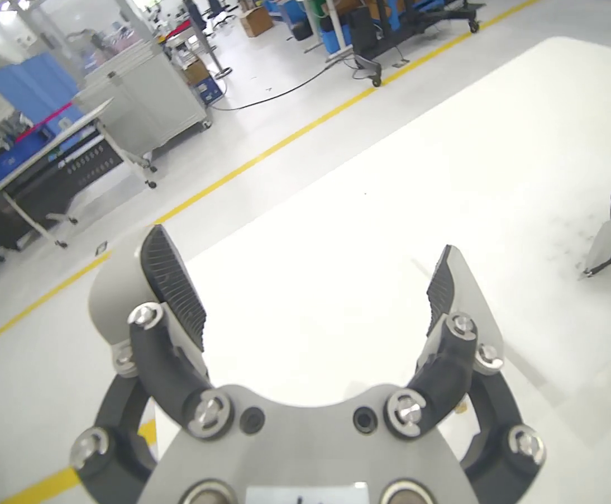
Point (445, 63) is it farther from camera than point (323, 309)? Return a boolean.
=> True
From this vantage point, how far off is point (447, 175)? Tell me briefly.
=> Roughly 39.8cm.
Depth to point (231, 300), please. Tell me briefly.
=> Close to 42.1cm.
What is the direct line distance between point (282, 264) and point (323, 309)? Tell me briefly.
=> The distance is about 10.6cm.
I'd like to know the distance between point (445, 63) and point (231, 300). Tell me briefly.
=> Just about 232.6cm.
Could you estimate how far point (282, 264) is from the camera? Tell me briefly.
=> I'd say 42.5cm.
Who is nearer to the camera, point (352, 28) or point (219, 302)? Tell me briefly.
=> Closer: point (219, 302)
